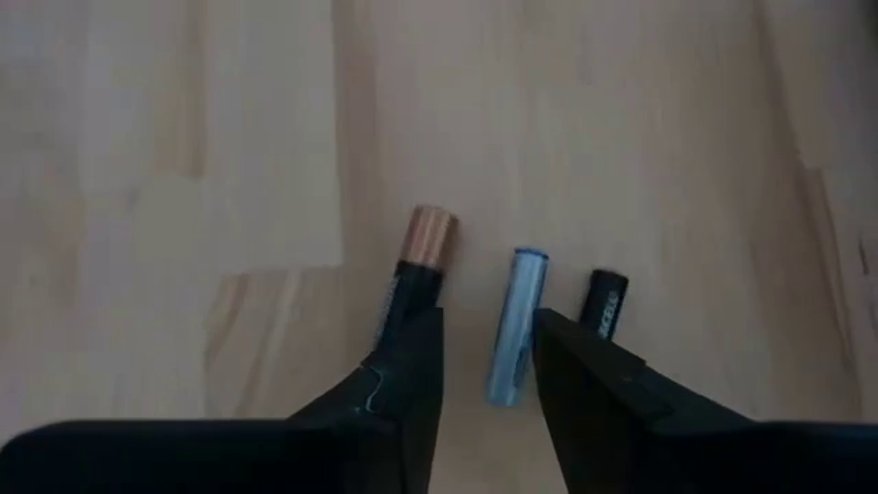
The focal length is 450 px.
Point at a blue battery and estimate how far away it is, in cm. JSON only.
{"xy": [513, 343], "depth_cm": 12.1}
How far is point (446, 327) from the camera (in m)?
0.13
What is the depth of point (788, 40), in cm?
13.3
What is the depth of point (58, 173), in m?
0.15
